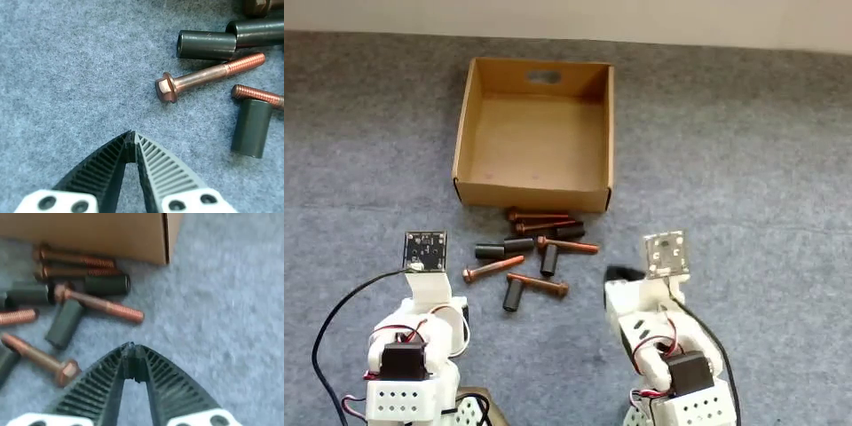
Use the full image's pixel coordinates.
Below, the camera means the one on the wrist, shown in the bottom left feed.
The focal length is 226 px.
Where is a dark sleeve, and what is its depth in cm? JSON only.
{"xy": [63, 323], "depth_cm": 17.4}
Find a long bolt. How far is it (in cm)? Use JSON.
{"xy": [98, 303], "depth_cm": 18.5}
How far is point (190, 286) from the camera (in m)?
0.193
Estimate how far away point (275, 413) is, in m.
0.148
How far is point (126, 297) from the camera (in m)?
0.195
